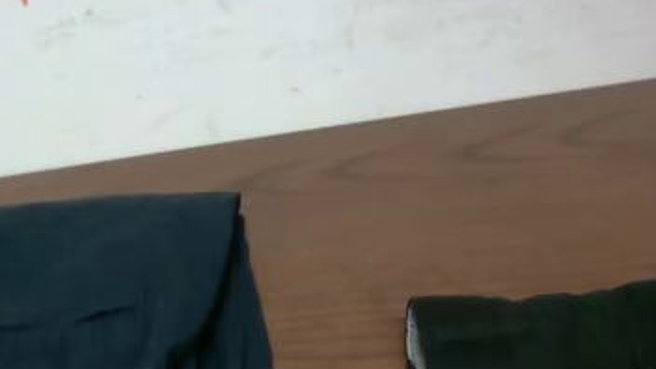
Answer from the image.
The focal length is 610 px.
How far into the scene is the point at <43, 345>, counting from the camera in millimetres? Answer: 288mm
How far would I have to move to get from the point at <461, 204> to the point at <507, 66> in a straight line in millimetres? Answer: 205mm
Depth estimate for the point at <507, 66>, please. Measure in millimetres. Answer: 604mm
